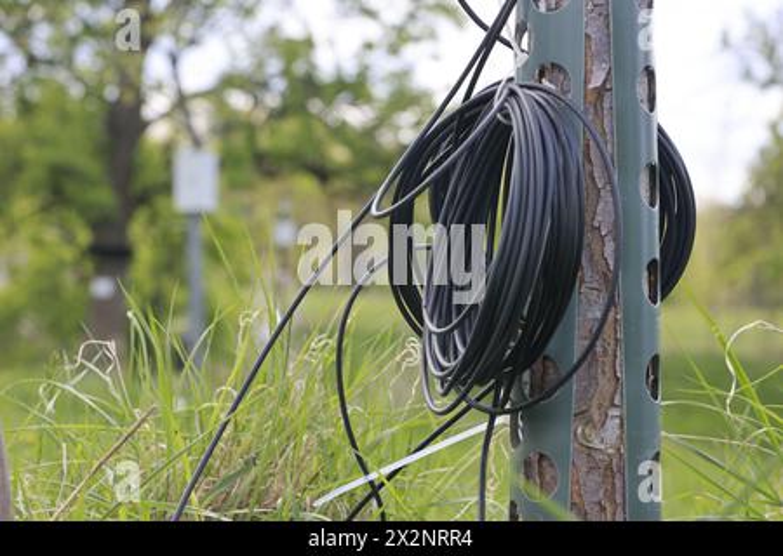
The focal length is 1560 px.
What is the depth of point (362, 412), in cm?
150.9
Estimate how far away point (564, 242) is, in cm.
117.7
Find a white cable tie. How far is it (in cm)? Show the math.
Pixel: (404, 463)
Edge pixels: (314, 504), (507, 417)
Apparent size = sqrt((507 - 314)^2 + (504 - 417)^2) = 212 px
Actual size ≈ 18.3 cm
Depth = focal length * actual size / apparent size = 1560 * 18.3 / 212 = 134.7 cm
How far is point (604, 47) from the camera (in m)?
1.239
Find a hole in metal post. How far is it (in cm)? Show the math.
Pixel: (540, 476)
Edge pixels: (538, 452), (540, 501)
Apparent size = sqrt((540 - 538)^2 + (501 - 452)^2) = 49 px
Actual size ≈ 3.9 cm
Depth = focal length * actual size / apparent size = 1560 * 3.9 / 49 = 124.2 cm
